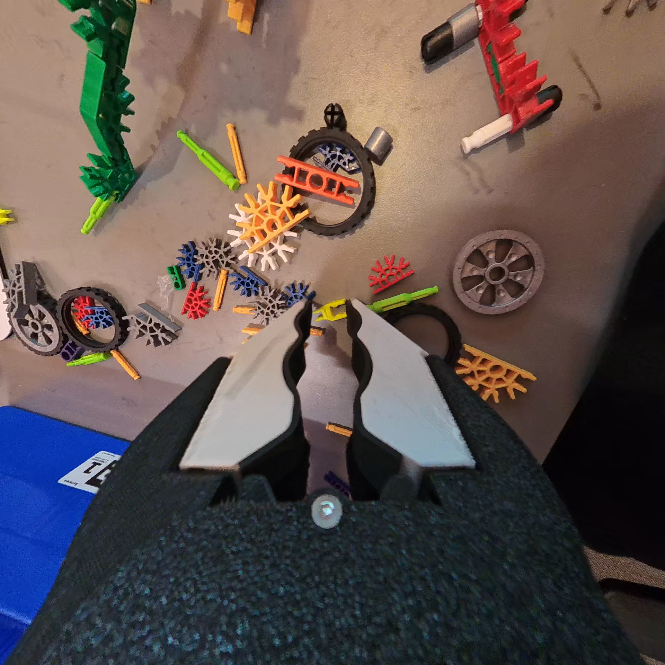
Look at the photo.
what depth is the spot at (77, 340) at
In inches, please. Roughly 7.4 inches
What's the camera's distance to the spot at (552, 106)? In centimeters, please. Roughly 10.7 centimeters
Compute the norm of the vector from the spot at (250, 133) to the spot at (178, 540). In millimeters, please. Roughly 160 millimeters
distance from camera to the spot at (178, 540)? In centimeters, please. Roughly 4.7 centimeters
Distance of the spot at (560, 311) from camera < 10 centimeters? No
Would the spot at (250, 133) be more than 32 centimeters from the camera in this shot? No
